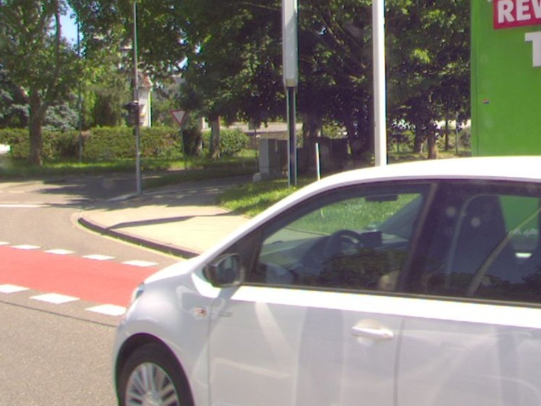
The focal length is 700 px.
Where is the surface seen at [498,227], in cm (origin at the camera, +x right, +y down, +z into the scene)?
(88, 10, 261)

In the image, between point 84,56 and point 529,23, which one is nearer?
point 529,23

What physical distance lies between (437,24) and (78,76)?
99.9 feet

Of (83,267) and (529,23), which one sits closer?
(529,23)

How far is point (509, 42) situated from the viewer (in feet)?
30.4

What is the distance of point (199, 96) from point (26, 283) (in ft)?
60.3

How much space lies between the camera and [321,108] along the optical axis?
27393 mm

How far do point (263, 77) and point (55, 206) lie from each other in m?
7.73

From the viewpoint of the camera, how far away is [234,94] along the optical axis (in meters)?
22.5

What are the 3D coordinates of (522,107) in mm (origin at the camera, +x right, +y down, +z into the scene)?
(3490, -1264, 9236)

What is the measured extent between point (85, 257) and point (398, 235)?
24.4 ft

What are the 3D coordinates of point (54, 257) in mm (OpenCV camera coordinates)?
(-2938, 701, 10943)

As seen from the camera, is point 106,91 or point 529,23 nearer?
point 529,23

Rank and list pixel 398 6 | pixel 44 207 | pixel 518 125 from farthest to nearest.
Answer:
pixel 44 207
pixel 398 6
pixel 518 125

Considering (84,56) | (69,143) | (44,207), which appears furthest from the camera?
(69,143)

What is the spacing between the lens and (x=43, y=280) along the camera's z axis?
29.9 ft

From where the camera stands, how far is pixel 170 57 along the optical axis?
52042 mm

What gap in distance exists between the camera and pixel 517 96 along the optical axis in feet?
30.4

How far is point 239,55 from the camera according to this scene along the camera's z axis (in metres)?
23.1

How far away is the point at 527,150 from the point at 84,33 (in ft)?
159

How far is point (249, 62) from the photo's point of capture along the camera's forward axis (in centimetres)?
2296

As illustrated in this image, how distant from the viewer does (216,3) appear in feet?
74.0

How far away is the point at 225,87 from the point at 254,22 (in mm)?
3546
